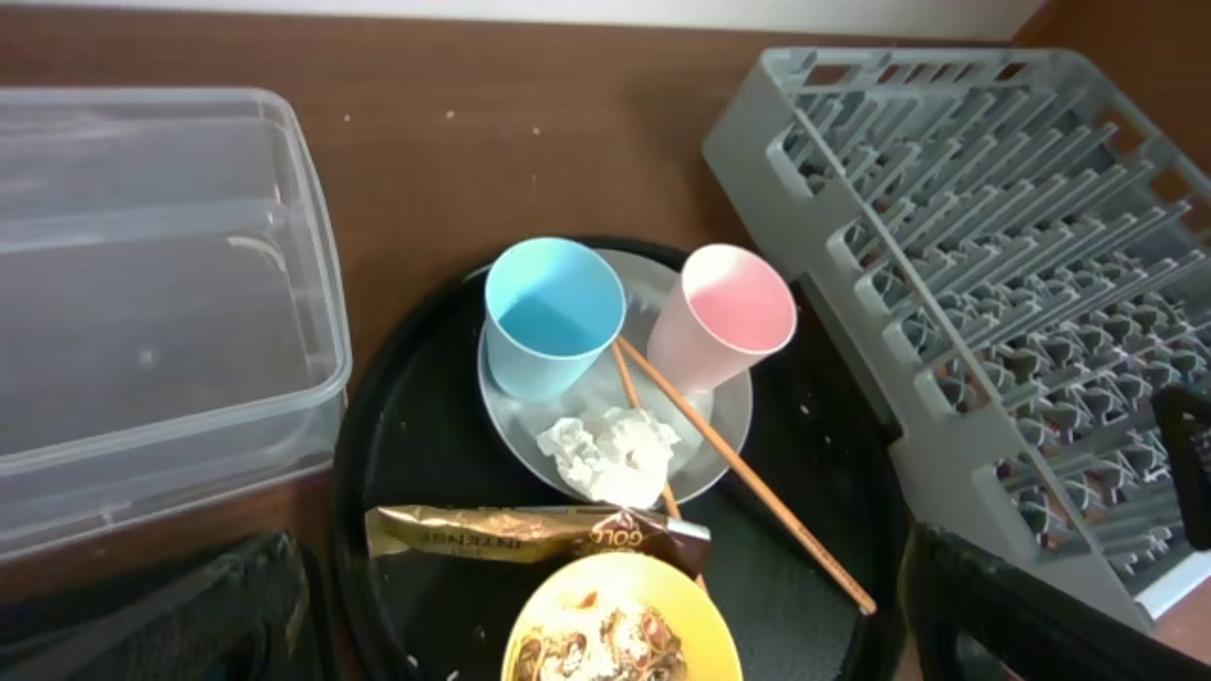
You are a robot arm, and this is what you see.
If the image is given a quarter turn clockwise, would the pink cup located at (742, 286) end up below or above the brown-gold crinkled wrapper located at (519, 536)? below
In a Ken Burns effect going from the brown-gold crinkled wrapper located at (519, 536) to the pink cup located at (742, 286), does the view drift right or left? right
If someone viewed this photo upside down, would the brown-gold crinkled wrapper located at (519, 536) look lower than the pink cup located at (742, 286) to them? no
